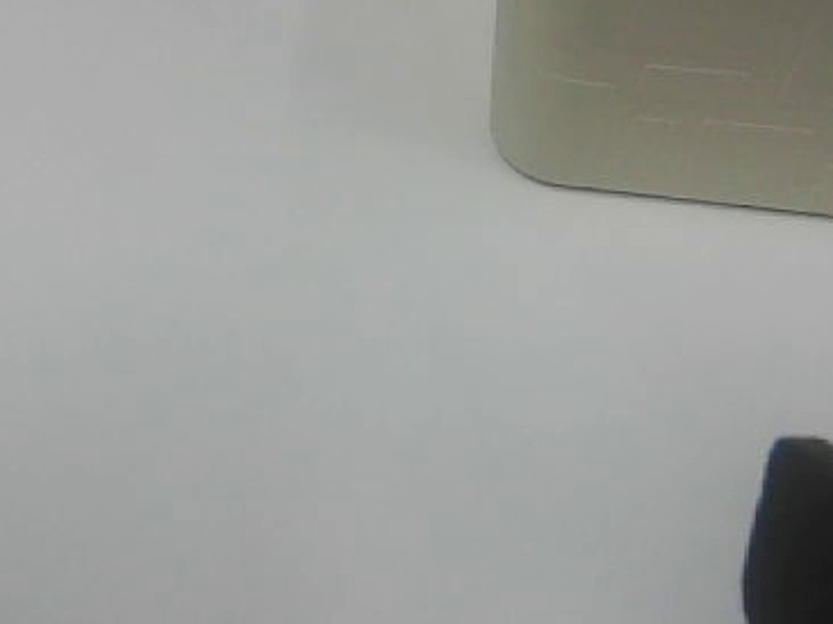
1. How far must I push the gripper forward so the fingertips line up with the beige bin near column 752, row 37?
27.8 centimetres
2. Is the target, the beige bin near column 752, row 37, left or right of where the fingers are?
Right
